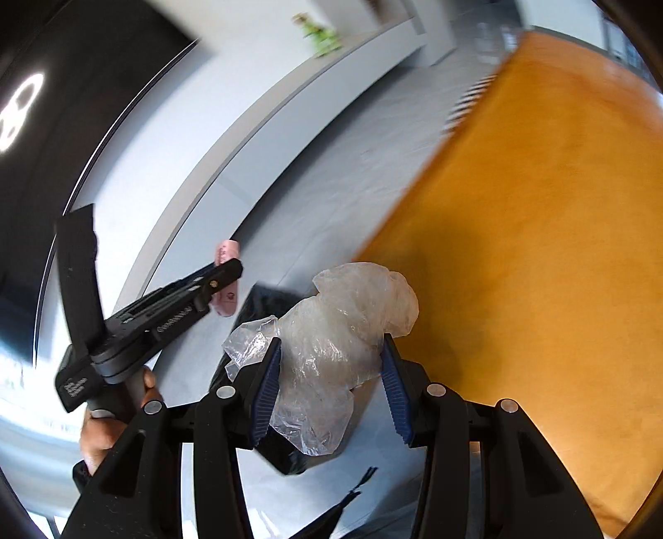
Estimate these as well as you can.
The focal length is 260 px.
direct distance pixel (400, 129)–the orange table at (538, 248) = 98.2 cm.
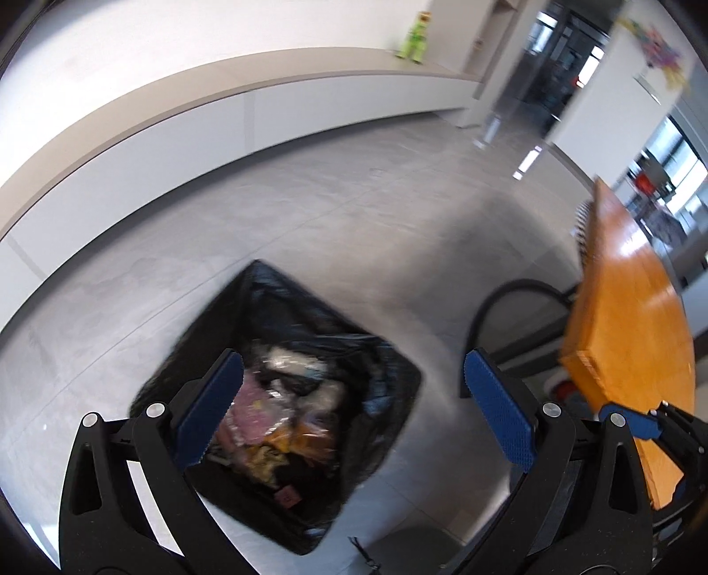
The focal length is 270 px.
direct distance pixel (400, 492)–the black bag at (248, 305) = 48.5 cm.
